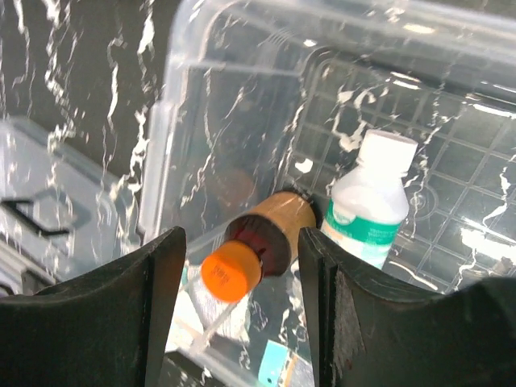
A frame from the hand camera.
**Question:** Seen from the camera, is the motion left or right when the hand shifts sideways from where the white bottle located at (366,206) is to where the amber bottle located at (271,233) is? Return JSON.
**Answer:** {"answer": "left"}

**Question:** Which is nearer the right edge of the frame, the white bottle located at (366,206) or the amber bottle located at (271,233)? Return JSON.
**Answer:** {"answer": "the white bottle"}

